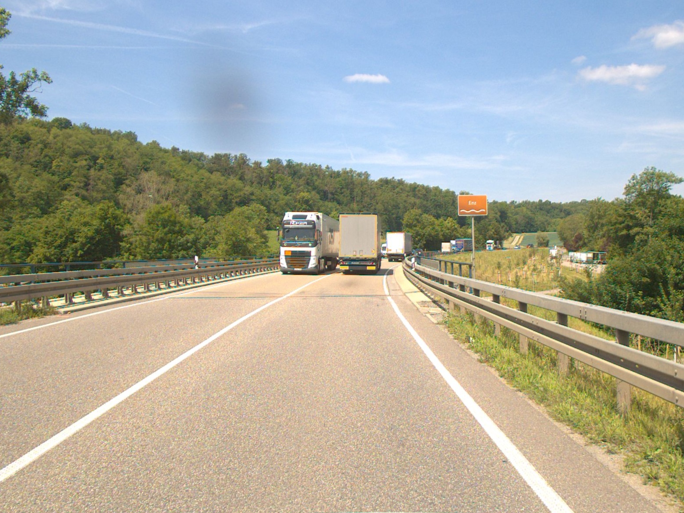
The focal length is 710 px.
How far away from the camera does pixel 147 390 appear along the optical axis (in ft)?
25.3

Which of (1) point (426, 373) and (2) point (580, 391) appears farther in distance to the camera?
(1) point (426, 373)

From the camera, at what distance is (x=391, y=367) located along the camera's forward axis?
9416 millimetres

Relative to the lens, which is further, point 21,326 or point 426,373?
point 21,326

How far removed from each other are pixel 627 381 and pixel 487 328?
20.1 feet

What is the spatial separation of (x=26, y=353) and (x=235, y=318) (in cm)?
587

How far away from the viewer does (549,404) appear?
7.22m

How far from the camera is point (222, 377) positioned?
28.0 feet

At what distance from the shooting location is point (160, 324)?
14665 millimetres

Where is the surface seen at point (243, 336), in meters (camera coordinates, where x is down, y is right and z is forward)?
(1.35, -1.75, 12.57)

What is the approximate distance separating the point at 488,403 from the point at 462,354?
11.8 feet

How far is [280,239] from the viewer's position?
47224 millimetres

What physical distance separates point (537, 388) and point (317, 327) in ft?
22.4

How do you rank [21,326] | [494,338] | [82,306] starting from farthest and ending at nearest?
[82,306] → [21,326] → [494,338]

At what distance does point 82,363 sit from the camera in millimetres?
9574

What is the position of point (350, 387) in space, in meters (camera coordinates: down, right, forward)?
(1.40, 0.10, 7.95)

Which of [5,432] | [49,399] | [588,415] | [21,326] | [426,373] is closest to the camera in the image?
[5,432]

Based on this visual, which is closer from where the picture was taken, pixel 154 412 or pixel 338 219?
pixel 154 412

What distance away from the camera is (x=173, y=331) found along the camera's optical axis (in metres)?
13.3

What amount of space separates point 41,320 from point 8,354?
517 cm

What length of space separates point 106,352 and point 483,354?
18.5 feet

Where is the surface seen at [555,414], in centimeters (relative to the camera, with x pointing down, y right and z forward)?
(145, 206, 677)

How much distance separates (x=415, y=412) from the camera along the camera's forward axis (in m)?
6.83
